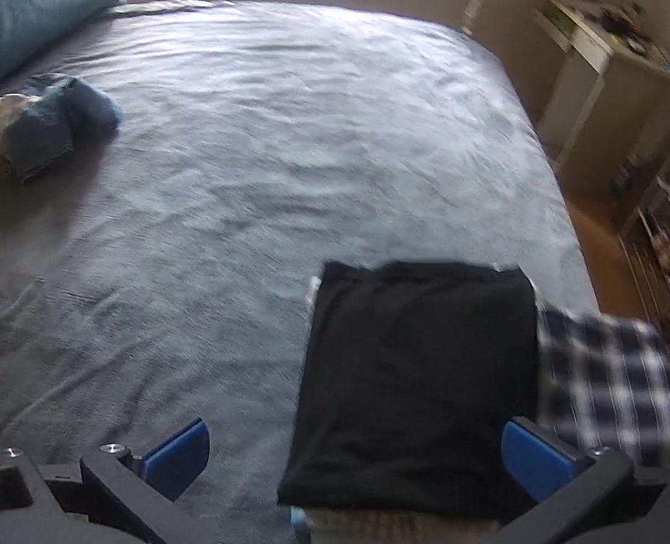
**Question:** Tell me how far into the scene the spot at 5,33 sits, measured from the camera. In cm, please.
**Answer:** Around 87.7 cm

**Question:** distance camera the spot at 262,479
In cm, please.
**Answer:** Around 47.4 cm

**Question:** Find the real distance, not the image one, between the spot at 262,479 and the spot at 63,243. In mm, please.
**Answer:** Around 490 mm

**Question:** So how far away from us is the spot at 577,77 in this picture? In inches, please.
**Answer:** Around 60.1 in

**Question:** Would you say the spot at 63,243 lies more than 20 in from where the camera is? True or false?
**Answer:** True

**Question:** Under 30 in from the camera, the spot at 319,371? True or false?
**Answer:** True

